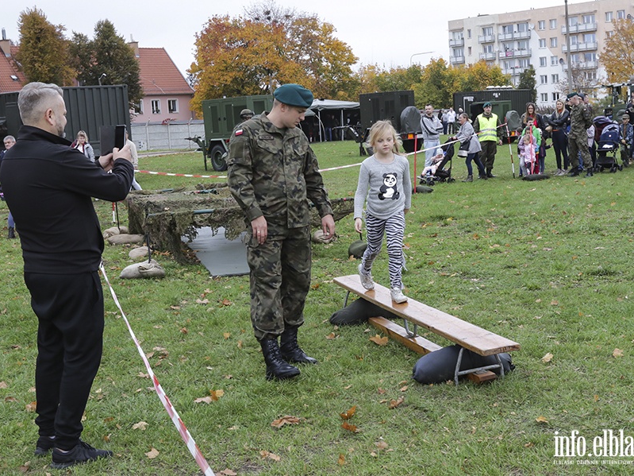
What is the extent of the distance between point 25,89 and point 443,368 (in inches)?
126

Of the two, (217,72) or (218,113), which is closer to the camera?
(218,113)

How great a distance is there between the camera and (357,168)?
23.5m

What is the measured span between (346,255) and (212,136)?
20324mm

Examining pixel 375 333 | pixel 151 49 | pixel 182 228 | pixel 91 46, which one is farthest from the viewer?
pixel 151 49

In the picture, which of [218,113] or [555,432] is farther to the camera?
[218,113]

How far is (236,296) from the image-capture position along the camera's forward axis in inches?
318

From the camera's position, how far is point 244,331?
6.72 metres

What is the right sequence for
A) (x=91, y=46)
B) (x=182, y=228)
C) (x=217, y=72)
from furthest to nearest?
(x=91, y=46), (x=217, y=72), (x=182, y=228)

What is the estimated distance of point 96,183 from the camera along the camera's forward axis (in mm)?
3911

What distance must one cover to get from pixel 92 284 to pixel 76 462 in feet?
3.52

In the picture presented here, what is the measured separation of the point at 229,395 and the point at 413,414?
135cm

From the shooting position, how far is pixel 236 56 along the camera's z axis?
5319cm

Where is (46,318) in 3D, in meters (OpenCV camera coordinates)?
(-1.50, 0.44, 4.01)

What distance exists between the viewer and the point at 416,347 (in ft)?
18.8

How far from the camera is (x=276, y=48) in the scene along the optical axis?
54547mm

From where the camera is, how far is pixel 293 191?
206 inches

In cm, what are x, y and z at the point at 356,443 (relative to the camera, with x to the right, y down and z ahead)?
(24, 122, 430)

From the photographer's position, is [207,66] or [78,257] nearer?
[78,257]

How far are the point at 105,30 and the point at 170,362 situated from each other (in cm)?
6294

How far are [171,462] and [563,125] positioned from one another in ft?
50.0

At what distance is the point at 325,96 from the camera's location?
60365 millimetres

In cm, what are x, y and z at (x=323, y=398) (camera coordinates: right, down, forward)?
(4, 111, 498)
